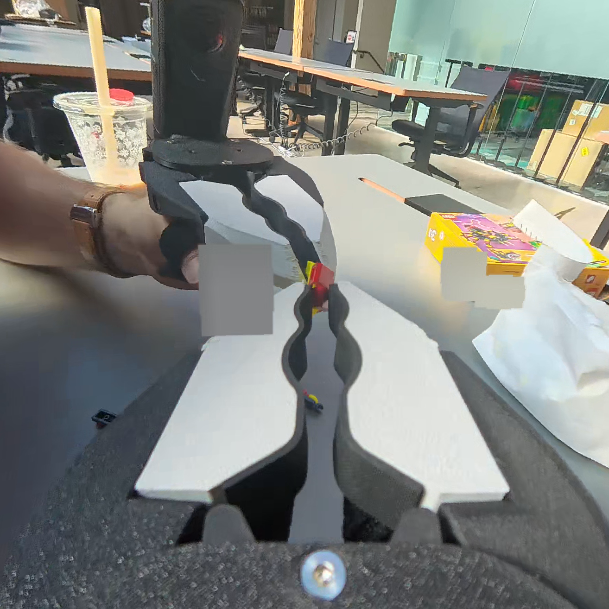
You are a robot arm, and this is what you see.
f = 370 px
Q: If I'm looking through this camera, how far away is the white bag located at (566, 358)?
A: 24.2 cm
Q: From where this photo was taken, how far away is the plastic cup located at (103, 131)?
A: 43.4 cm
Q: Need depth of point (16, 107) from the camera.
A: 185.2 cm
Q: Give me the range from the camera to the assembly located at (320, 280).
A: 13.6 cm
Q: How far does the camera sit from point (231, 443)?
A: 7.1 cm
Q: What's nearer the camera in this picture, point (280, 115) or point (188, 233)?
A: Point (188, 233)
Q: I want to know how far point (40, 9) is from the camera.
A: 461.3 cm
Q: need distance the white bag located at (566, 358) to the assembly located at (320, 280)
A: 20.6 cm
